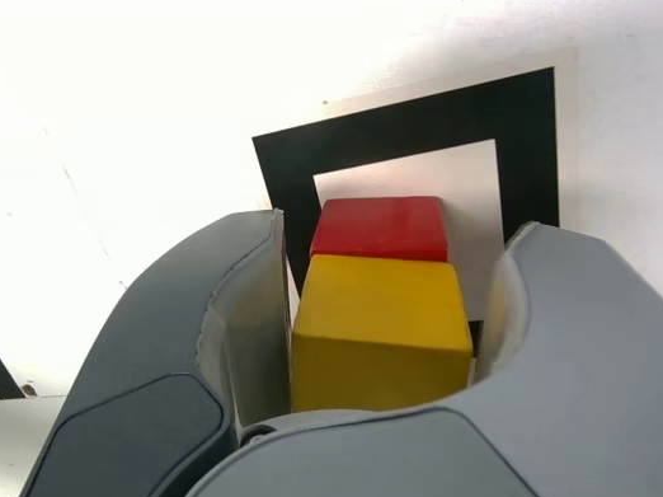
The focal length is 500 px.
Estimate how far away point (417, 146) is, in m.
0.167
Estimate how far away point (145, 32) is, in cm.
16.7
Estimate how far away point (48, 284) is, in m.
0.229
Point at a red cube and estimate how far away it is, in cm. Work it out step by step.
Position in the image: (384, 228)
Opposite edges: (316, 229), (443, 229)
Apparent span = 443 - 316 = 127 px
True span ≈ 3.9 cm
Distance from the camera = focal length * true span / apparent span = 500 * 3.9 / 127 = 15.4 cm
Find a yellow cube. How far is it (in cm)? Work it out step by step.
Position in the image: (380, 333)
Opposite edges: (294, 333), (469, 333)
Apparent span = 469 - 294 = 175 px
True span ≈ 4.1 cm
Distance from the camera = focal length * true span / apparent span = 500 * 4.1 / 175 = 11.7 cm
